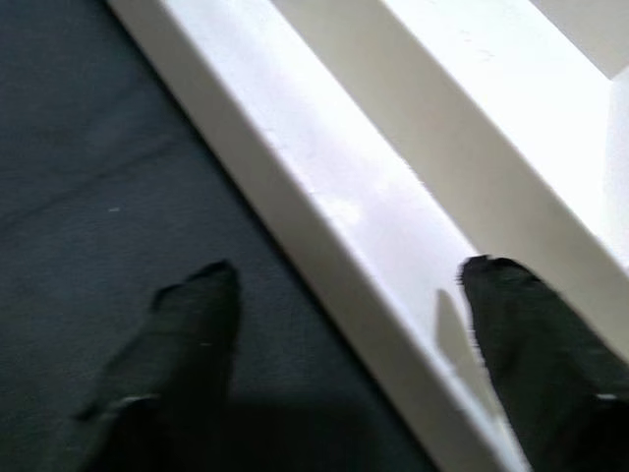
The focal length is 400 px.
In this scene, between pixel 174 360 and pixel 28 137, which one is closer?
pixel 174 360

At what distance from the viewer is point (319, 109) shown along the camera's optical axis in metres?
0.142

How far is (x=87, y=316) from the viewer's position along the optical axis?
103 millimetres

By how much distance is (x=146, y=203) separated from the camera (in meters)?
0.119

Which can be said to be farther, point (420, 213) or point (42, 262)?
point (420, 213)

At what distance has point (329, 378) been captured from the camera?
0.389 ft

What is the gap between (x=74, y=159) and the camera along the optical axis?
119 millimetres

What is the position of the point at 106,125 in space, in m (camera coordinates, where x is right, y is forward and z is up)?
(-0.068, 0.126, 0.036)

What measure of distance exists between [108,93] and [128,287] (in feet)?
0.222

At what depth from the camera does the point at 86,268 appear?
0.108 meters

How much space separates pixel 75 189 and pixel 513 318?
120mm

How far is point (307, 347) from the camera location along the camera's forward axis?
121 millimetres

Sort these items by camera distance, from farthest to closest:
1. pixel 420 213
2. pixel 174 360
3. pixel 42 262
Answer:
pixel 420 213, pixel 42 262, pixel 174 360

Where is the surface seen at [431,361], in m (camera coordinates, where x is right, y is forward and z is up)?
(0.026, 0.089, -0.028)

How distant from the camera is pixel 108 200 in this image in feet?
0.384

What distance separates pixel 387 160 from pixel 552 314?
0.281ft

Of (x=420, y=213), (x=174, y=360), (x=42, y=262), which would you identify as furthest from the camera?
(x=420, y=213)

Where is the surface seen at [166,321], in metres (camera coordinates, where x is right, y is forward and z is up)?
(-0.027, 0.072, -0.015)

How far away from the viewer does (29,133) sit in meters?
0.119

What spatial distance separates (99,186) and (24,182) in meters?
0.020

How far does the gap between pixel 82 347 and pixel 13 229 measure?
0.130 ft

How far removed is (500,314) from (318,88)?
11.3 cm

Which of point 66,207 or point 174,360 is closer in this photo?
point 174,360
